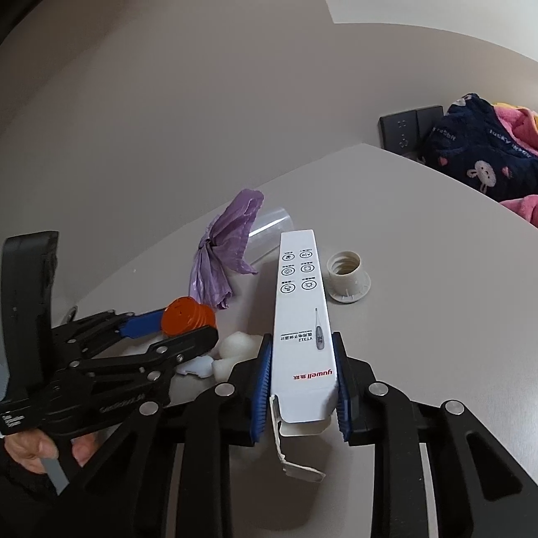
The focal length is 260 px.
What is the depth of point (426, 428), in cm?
6.2
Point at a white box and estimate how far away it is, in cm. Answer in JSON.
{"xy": [302, 389], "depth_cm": 8.4}
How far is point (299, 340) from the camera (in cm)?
10.5
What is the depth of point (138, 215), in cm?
29.8
